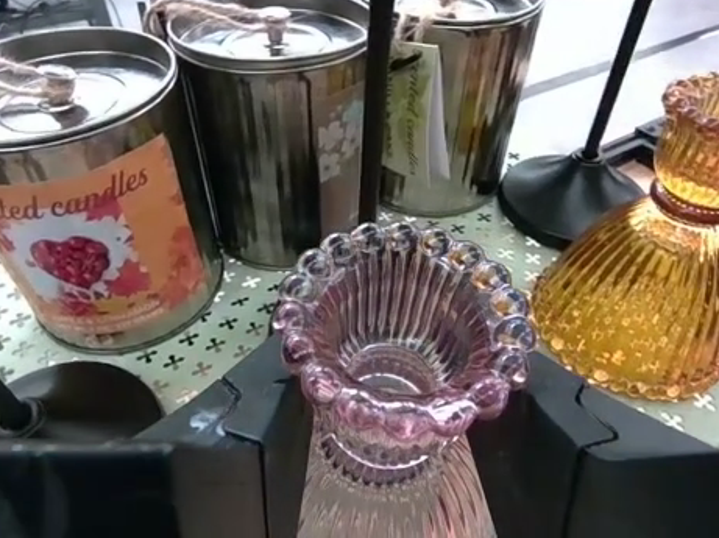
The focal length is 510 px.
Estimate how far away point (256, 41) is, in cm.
18.0
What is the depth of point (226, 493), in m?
0.047
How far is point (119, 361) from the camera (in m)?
0.193
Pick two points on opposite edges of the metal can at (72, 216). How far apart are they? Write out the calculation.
Physical size ≈ 11.2 cm
Edges: (28, 35), (105, 350)
Size in the image = √((105 − 28)² + (350 − 35)²) = 324 px
